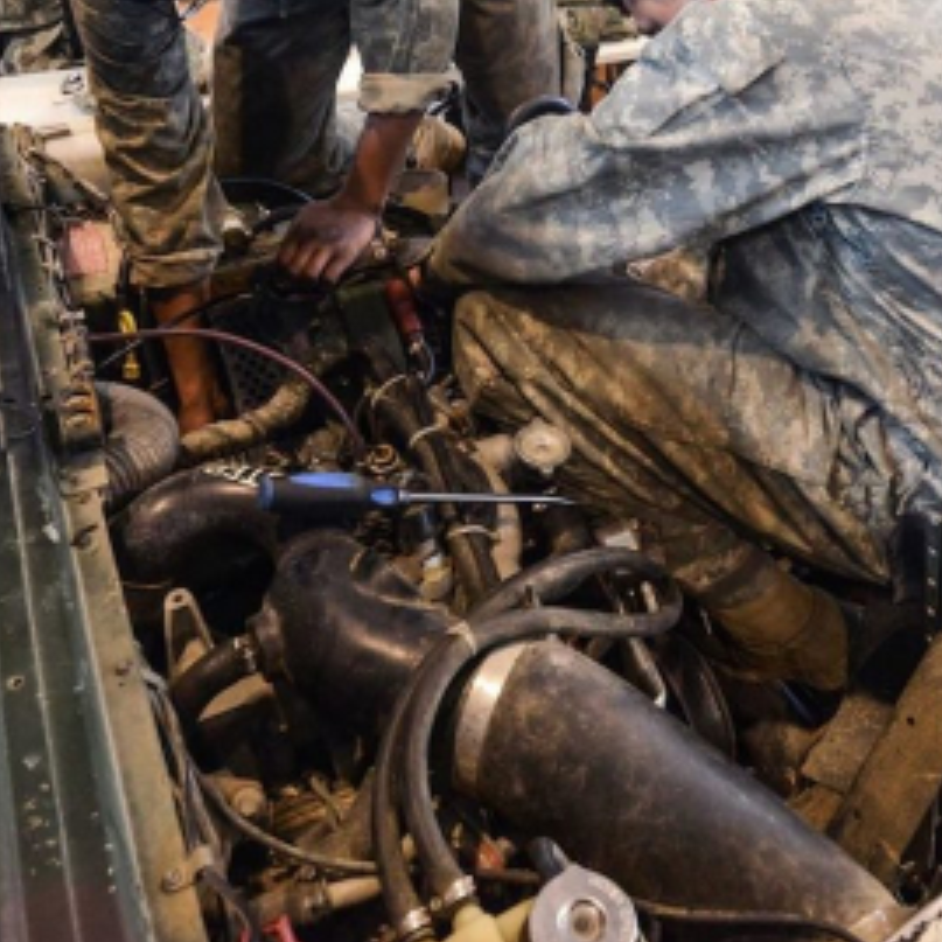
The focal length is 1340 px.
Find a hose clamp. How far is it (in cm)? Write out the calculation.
Pixel: (481, 712)
Endpoints: (456, 782), (502, 649)
Apparent size = √((502 − 456)² + (782 − 649)²) = 141 px
Physical size ≈ 11.3 cm
Distance from the camera = focal length × physical size / apparent size = 1340 × 11.3 / 141 = 107.4 cm
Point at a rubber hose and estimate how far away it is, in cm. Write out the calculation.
Pixel: (446, 677)
Endpoints: (404, 814), (670, 590)
Apparent size = √((670 − 404)² + (814 − 590)²) = 348 px
Physical size ≈ 27.2 cm
Distance from the camera = focal length × physical size / apparent size = 1340 × 27.2 / 348 = 104.7 cm
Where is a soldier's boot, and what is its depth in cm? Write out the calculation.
Pixel: (779, 625)
Endpoints: (716, 579), (849, 674)
Apparent size = √((849 − 716)² + (674 − 579)²) = 163 px
Physical size ≈ 16.8 cm
Distance from the camera = focal length × physical size / apparent size = 1340 × 16.8 / 163 = 138.1 cm
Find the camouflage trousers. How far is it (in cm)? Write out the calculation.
Pixel: (681, 425)
Endpoints: (456, 306), (891, 537)
Apparent size = √((891 − 456)² + (537 − 306)²) = 493 px
Physical size ≈ 53.5 cm
Distance from the camera = focal length × physical size / apparent size = 1340 × 53.5 / 493 = 145.4 cm
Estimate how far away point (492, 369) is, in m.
1.54
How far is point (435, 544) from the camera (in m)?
1.36
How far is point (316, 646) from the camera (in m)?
1.18
